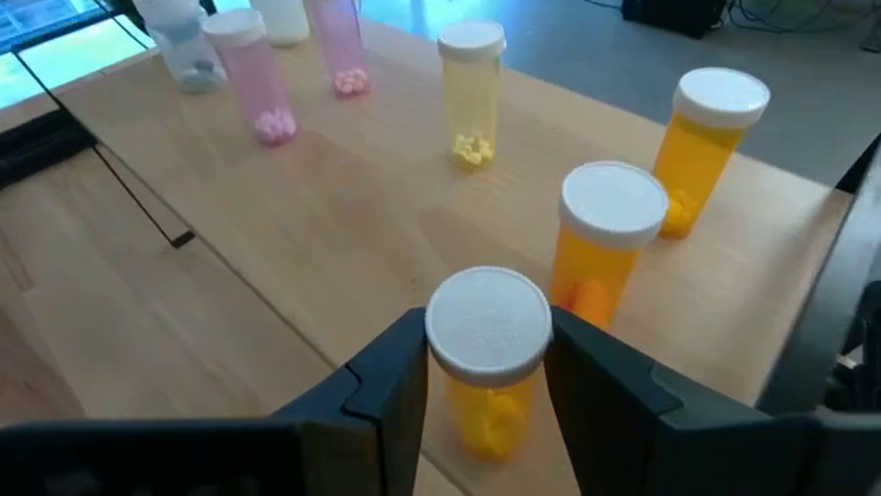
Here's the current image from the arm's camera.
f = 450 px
**Question:** You're trying to reach the white cap at (443, 338). Move left or right?
**Answer:** left

**Question:** Compute the depth of the white cap at (443, 338) in camera coordinates. Report lengths in cm.
**Answer:** 8.9

**Question:** How far are you from the orange medicine bottle at (487, 352)? Measure from the fingertips. Report lengths in cm.
**Answer:** 2.4

